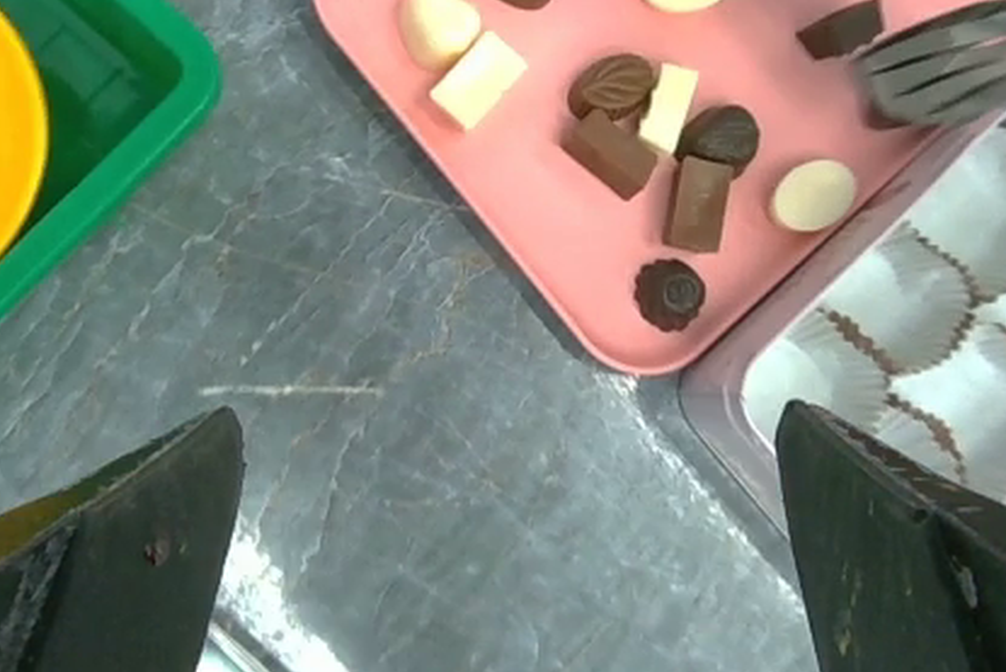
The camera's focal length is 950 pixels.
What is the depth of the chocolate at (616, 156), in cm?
37.0
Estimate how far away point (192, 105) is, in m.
0.300
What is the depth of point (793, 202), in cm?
38.8
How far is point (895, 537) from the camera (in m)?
0.102
